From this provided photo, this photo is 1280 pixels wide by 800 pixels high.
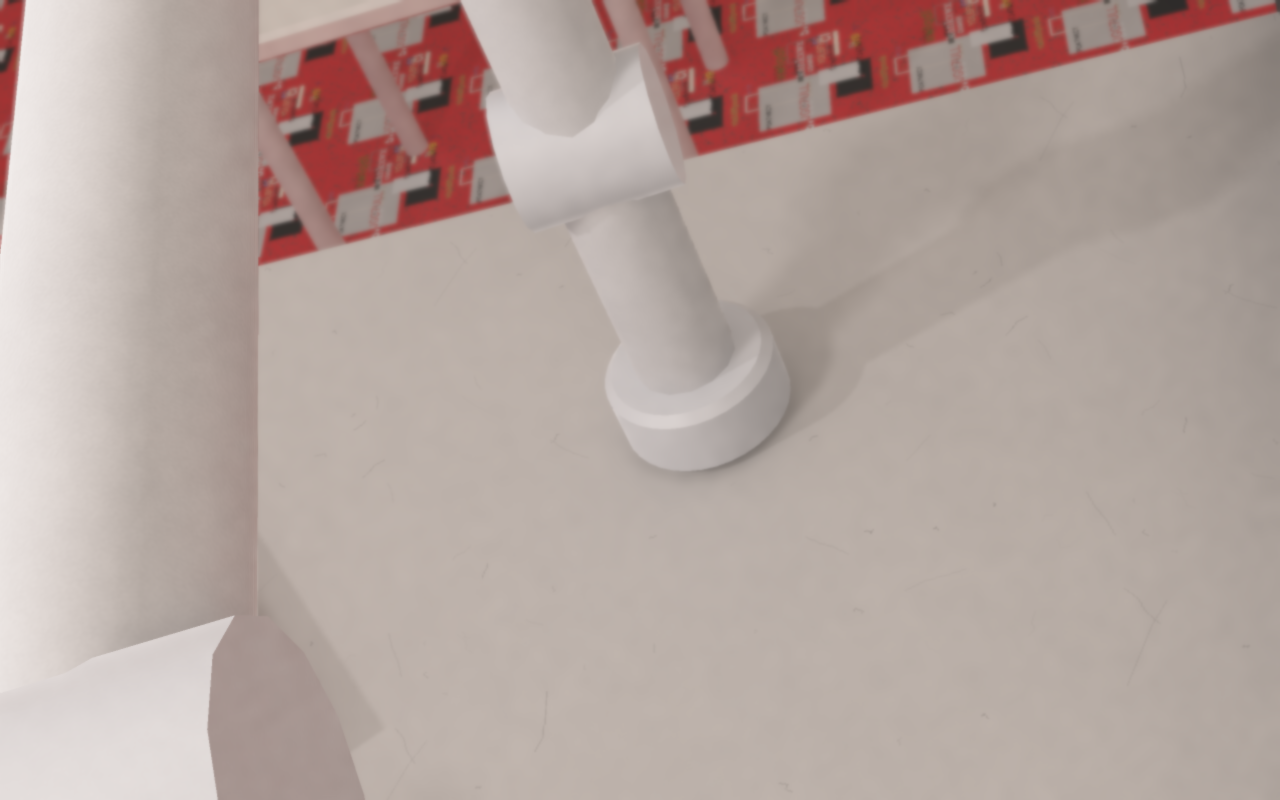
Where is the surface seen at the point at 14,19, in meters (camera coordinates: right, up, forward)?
(-0.909, 0.553, 3.285)

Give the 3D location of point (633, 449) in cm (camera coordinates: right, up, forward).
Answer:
(-0.3, -2.1, 97.5)

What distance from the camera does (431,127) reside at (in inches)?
108.54

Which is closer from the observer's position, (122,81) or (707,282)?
(122,81)

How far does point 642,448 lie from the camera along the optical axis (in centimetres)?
96.0

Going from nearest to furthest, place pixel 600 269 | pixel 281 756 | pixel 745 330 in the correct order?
pixel 281 756 → pixel 600 269 → pixel 745 330

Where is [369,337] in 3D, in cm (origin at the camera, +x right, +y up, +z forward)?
(-13.1, 3.0, 109.2)

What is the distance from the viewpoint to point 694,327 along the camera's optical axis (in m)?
0.92

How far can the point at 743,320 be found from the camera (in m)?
0.96

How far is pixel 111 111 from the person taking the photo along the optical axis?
38.7cm

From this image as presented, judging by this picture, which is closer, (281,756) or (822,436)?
(281,756)

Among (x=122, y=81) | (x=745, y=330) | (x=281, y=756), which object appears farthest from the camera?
(x=745, y=330)

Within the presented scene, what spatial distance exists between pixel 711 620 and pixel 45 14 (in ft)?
1.74

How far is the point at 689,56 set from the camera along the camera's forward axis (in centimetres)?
268.3

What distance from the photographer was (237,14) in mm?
422

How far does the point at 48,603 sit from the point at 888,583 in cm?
59.0

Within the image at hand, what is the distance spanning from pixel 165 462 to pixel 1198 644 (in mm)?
553

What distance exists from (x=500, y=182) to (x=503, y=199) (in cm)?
3.3

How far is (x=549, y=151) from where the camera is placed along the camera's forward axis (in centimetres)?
84.9

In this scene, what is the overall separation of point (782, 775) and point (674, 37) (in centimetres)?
196.7

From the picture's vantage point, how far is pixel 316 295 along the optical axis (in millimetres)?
1129

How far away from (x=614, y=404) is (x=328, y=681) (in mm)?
167
